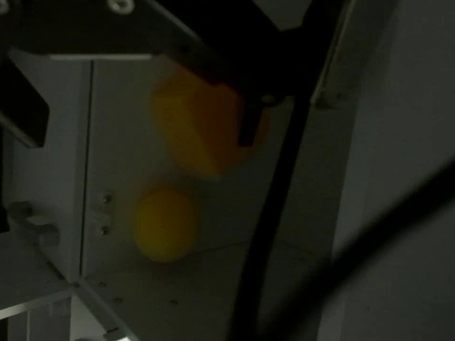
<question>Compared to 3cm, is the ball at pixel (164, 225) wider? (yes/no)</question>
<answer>Yes</answer>
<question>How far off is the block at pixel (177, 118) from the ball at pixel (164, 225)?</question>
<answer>Approximately 10cm</answer>
